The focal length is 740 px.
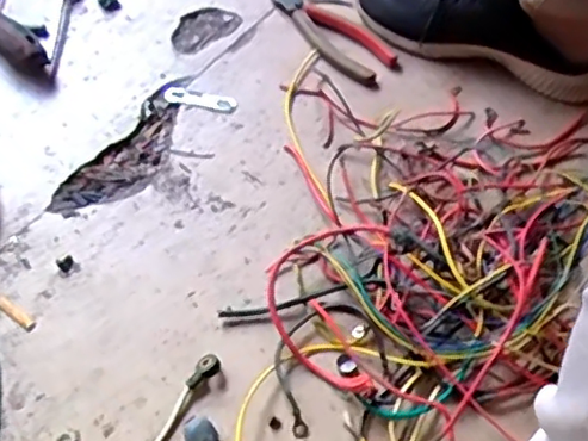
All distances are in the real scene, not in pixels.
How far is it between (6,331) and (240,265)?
183mm

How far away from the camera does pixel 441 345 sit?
553 mm

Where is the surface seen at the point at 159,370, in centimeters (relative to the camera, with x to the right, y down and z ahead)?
(-10.1, 11.3, 55.6)

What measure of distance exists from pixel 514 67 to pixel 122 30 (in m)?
0.376

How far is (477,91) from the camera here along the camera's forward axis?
0.697 m

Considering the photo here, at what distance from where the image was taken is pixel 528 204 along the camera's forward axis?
612 millimetres

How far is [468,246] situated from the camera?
58.2 centimetres

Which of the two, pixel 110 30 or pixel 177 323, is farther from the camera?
pixel 110 30

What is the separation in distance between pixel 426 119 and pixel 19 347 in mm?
394

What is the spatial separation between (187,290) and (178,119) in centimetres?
17.2

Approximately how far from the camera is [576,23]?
635 mm

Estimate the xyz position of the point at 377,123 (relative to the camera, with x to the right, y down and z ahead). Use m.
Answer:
(0.076, -0.088, 0.670)

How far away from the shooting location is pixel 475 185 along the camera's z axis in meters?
0.628

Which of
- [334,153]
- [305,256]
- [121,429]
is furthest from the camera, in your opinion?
[334,153]

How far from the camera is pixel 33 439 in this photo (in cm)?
52.8

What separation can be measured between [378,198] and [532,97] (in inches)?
7.64

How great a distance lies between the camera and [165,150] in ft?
2.177

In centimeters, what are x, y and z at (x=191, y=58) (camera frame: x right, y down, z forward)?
(-9.7, -15.4, 71.7)

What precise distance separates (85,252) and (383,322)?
0.247 m

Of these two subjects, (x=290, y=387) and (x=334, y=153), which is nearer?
(x=290, y=387)

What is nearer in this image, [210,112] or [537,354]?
[537,354]

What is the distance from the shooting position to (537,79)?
2.264ft

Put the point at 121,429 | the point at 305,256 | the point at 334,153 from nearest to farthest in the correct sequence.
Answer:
the point at 121,429 → the point at 305,256 → the point at 334,153
